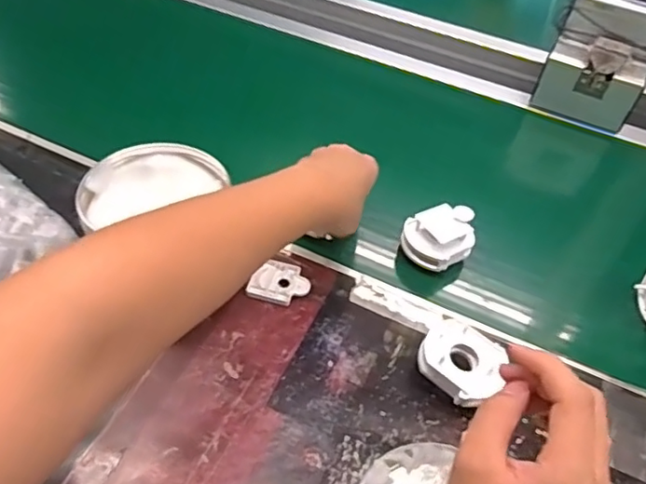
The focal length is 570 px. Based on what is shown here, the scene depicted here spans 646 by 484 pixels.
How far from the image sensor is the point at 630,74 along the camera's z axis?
74.9 centimetres

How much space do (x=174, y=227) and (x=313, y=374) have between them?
0.228 m

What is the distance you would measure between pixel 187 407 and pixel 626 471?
1.150 ft

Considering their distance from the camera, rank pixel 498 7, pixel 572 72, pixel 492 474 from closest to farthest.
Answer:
pixel 492 474, pixel 572 72, pixel 498 7

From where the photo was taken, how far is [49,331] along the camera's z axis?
248mm

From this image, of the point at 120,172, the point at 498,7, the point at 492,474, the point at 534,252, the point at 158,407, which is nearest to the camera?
the point at 492,474

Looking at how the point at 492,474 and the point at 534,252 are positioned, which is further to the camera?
the point at 534,252

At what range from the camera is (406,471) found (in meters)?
0.443

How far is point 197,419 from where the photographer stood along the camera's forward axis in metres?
0.455

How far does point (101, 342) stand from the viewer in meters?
0.268

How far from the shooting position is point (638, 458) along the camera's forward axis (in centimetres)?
46.7

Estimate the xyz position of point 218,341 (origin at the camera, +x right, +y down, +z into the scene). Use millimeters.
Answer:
(-93, 88, 505)

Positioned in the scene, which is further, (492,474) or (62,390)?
(492,474)

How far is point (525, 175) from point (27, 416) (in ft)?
2.683

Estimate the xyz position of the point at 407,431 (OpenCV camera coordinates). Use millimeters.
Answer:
(68, 154, 467)

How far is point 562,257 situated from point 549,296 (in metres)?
0.086

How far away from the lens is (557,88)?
779mm

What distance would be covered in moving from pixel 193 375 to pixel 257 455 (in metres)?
0.086

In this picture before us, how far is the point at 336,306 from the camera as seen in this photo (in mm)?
542

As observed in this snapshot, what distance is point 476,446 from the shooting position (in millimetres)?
327

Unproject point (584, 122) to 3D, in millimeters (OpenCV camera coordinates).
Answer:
(357, -163, 792)

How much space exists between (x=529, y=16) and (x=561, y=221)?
76.3 centimetres

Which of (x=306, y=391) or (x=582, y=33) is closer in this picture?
(x=306, y=391)
